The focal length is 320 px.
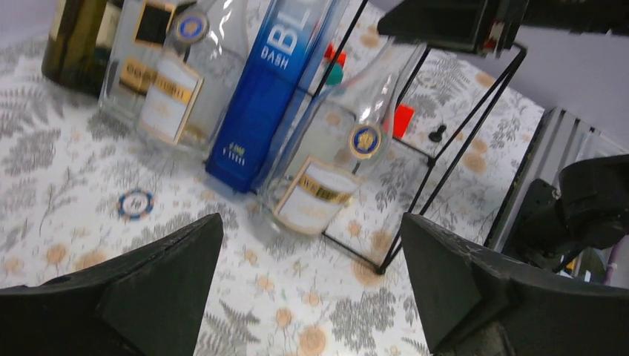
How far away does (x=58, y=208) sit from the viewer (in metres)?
0.36

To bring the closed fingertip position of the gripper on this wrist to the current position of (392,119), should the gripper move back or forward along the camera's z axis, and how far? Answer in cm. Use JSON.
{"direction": "forward", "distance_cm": 15.6}

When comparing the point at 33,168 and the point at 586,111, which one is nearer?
the point at 33,168

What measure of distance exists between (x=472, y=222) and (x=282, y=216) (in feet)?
0.94

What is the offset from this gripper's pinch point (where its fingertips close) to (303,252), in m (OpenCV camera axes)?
(-0.013, 0.067, 0.235)

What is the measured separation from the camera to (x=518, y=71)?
0.62 metres

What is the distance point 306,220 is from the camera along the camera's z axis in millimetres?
327

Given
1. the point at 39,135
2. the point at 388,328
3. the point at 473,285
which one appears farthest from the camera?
the point at 39,135

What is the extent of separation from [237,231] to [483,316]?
1.097 ft

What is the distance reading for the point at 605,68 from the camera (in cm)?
54.3

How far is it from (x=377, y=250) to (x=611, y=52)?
526 millimetres

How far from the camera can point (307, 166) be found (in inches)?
12.11

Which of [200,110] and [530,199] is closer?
[200,110]

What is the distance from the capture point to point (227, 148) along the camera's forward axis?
35.8 centimetres

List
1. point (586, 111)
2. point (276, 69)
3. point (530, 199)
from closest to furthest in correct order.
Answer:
1. point (276, 69)
2. point (530, 199)
3. point (586, 111)

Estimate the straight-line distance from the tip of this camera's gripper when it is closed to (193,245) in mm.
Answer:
55

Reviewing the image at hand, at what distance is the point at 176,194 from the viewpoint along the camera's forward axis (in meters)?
0.39

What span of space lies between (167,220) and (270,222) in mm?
127

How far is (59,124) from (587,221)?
2.119 feet

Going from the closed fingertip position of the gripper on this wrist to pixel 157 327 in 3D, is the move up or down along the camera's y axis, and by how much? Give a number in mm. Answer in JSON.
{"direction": "down", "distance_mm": 22}

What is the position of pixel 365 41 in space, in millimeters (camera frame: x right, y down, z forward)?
(95, -271, 614)

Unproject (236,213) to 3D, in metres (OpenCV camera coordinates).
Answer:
(-0.098, 0.040, 0.394)

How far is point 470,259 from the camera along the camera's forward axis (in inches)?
3.49

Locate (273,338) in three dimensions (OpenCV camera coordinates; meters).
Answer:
(-0.045, 0.165, 0.332)

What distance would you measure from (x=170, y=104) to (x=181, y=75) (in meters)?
0.03

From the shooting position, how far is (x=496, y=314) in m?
0.07

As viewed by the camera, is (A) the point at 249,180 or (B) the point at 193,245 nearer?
(B) the point at 193,245
